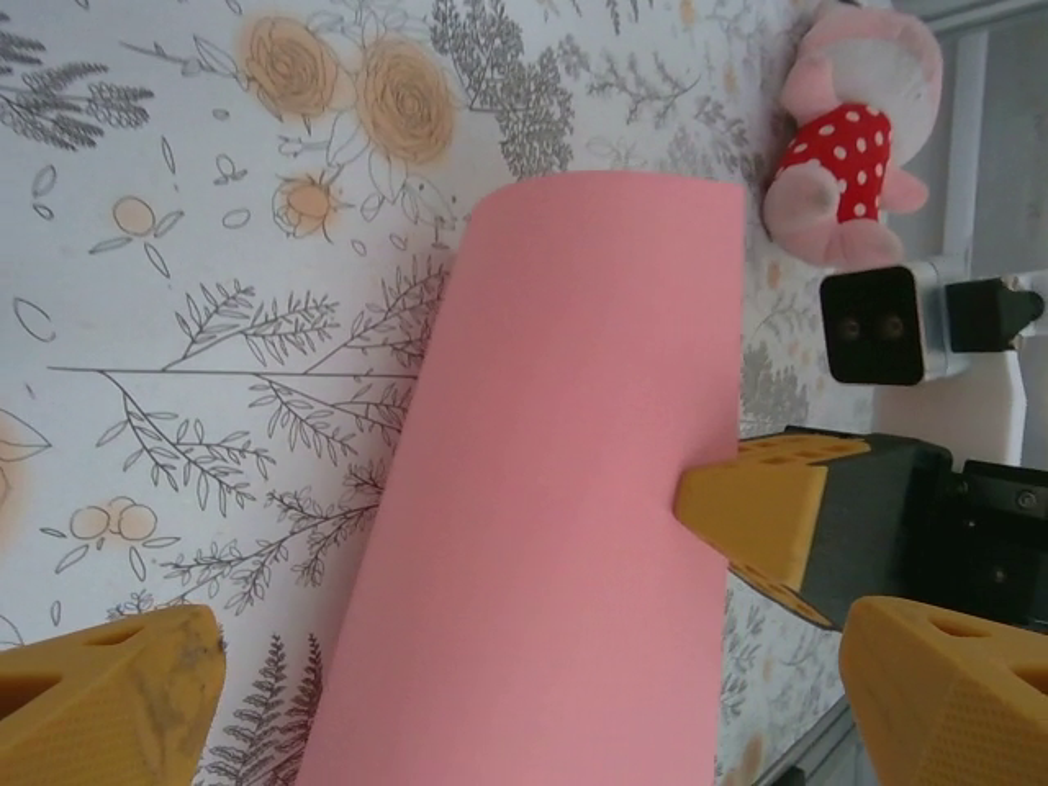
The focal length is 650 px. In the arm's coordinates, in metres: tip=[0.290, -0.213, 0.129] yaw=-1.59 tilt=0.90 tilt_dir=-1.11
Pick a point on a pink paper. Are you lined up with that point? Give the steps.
Pink paper: pixel (529, 642)
Where the gripper would land if lowered straight down: (200, 505)
Gap right in the picture ≈ 0.055 m
Gap up in the picture ≈ -0.036 m
Picture right, in the arm's axes = (cos(yaw), sin(yaw)) = (cos(-1.59), sin(-1.59)) = (-0.019, -1.000)
Picture up, in the arm's axes = (-sin(yaw), cos(yaw)) = (1.000, -0.019)
Move = gap right · picture right + gap up · picture up = 0.055 · (-0.019, -1.000) + (-0.036) · (1.000, -0.019) = (-0.037, -0.054) m
Goal = tip + move = (0.290, -0.213) + (-0.037, -0.054) = (0.253, -0.267) m
Length of the move = √((-0.037)² + (-0.054)²) = 0.065 m
Lined up (within 0.02 m)? 0.065 ≥ 0.02, so no
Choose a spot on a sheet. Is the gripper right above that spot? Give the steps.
Sheet: pixel (241, 180)
Where the gripper would land if lowered straight down: (200, 505)
Gap right in the picture ≈ 0.015 m
Gap up in the picture ≈ 0.089 m
Picture right, in the arm's axes = (cos(yaw), sin(yaw)) = (cos(-1.59), sin(-1.59)) = (-0.019, -1.000)
Picture up, in the arm's axes = (-sin(yaw), cos(yaw)) = (1.000, -0.019)
Move = gap right · picture right + gap up · picture up = 0.015 · (-0.019, -1.000) + 0.089 · (1.000, -0.019) = (0.089, -0.017) m
Goal = tip + move = (0.290, -0.213) + (0.089, -0.017) = (0.379, -0.230) m
Length of the move = √(0.089² + (-0.017)²) = 0.091 m
Lined up (within 0.02 m)? 0.091 ≥ 0.02, so no
